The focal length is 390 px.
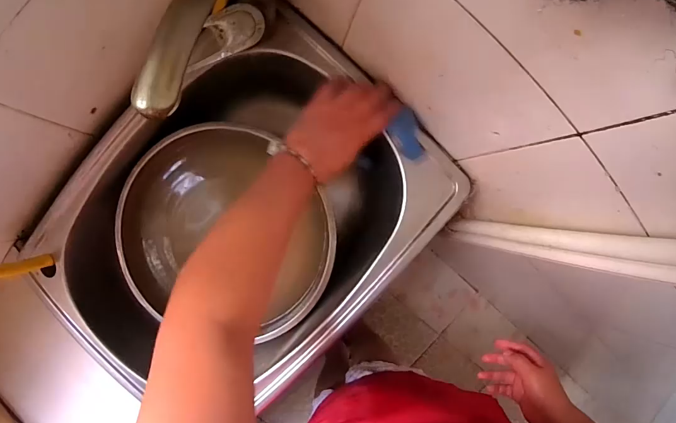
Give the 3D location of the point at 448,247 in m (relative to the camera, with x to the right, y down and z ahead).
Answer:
(0.341, 0.116, 1.168)

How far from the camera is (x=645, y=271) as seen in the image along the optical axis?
0.848ft

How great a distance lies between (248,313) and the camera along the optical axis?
300mm

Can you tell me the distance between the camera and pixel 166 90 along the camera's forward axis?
187 mm

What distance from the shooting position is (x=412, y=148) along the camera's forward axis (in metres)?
0.45

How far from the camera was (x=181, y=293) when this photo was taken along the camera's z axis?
27.6 cm

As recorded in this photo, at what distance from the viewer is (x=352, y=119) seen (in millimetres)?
401

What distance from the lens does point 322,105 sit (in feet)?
1.31

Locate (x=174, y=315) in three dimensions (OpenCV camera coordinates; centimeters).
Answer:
(-11.9, 8.0, 26.2)

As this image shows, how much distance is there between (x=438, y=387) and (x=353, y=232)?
1.238 feet

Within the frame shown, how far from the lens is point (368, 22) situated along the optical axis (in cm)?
34.4

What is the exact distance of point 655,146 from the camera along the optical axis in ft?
0.64

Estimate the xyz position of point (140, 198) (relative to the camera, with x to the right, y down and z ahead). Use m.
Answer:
(-0.273, -0.010, 0.489)

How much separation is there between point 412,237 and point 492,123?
18.0 centimetres

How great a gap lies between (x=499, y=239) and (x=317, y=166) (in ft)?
0.85
